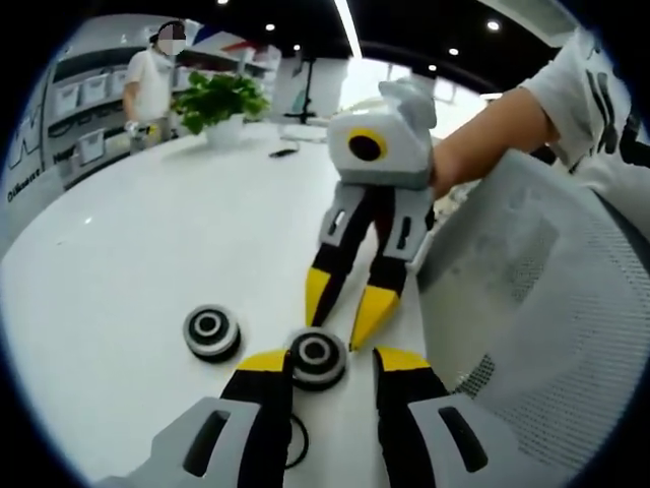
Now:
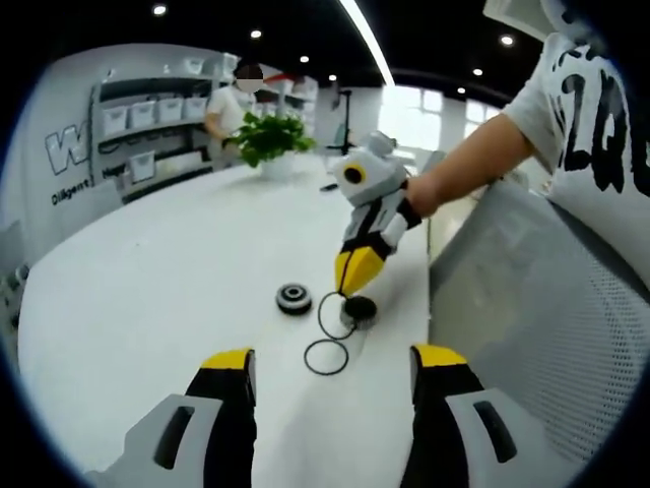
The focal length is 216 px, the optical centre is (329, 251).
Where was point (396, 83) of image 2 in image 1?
[364, 56]
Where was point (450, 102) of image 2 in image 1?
[418, 78]
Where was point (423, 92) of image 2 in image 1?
[391, 66]
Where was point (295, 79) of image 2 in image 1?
[257, 48]
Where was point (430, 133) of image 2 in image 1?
hidden
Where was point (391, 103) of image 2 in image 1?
[356, 75]
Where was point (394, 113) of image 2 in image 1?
[358, 85]
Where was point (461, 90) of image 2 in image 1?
[432, 68]
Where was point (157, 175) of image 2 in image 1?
[107, 154]
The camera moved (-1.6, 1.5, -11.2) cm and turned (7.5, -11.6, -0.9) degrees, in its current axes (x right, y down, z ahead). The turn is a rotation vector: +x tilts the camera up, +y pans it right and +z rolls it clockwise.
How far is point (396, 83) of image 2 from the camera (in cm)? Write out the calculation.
Same point in image 1: (364, 56)
Lens distortion: too large to triangulate
Depth by eye ≈ 358.6 cm
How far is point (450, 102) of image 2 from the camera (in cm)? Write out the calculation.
Same point in image 1: (418, 78)
Lens distortion: too large to triangulate
Depth by eye ≈ 339.3 cm
